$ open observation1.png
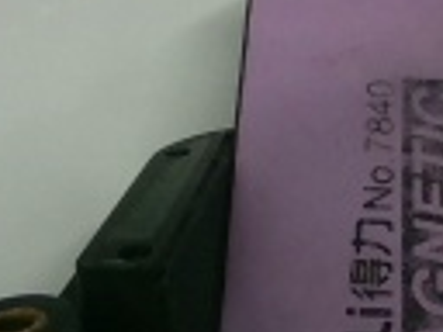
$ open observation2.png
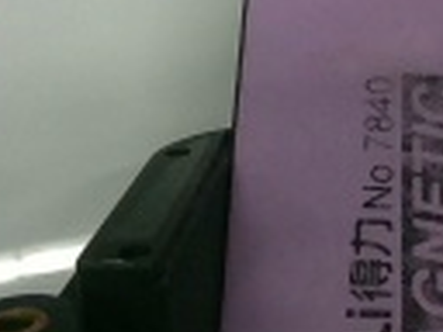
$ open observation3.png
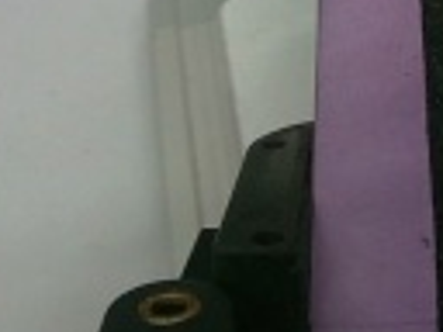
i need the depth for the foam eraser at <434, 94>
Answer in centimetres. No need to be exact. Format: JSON {"estimate_cm": 8}
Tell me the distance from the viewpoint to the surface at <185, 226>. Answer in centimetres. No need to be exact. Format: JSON {"estimate_cm": 15}
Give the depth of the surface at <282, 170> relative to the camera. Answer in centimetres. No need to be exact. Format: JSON {"estimate_cm": 9}
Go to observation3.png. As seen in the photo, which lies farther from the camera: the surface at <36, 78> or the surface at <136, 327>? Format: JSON {"estimate": "surface at <36, 78>"}
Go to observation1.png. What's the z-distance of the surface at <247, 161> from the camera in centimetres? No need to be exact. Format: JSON {"estimate_cm": 9}
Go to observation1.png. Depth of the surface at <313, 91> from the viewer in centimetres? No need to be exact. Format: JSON {"estimate_cm": 9}
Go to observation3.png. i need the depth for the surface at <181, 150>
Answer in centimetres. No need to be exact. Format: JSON {"estimate_cm": 16}
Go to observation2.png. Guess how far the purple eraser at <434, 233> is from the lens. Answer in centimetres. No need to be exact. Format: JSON {"estimate_cm": 8}
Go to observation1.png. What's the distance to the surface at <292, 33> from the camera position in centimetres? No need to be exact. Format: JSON {"estimate_cm": 9}
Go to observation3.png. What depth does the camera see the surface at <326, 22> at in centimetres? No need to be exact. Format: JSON {"estimate_cm": 8}
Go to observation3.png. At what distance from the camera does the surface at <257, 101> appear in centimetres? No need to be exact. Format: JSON {"estimate_cm": 17}
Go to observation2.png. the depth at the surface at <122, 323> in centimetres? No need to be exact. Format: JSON {"estimate_cm": 7}
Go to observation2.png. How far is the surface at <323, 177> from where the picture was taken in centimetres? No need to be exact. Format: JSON {"estimate_cm": 9}
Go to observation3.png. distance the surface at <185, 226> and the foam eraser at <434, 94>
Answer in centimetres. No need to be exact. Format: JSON {"estimate_cm": 9}
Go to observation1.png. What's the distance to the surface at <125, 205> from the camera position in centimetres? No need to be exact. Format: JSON {"estimate_cm": 8}
